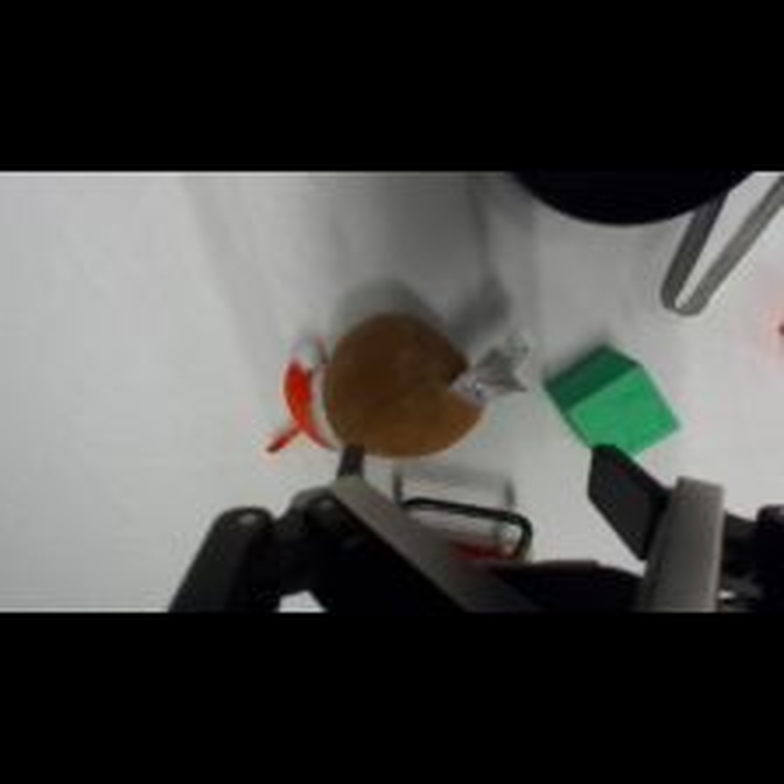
Q: The green cube @ <610, 397> — how wide is it in reality? Tell me briefly.
A: Best guess: 55 mm.
Q: What's the physical length of the green cube @ <610, 397>? Tell me briefly.
A: 78 mm, roughly.
Q: How far does the camera sit from the potato @ <400, 383>? Tell me briefly.
A: Its depth is about 255 mm.
Q: At what distance from the camera does the green cube @ <610, 397> appear? Tell me briefly.
A: Roughly 280 mm.
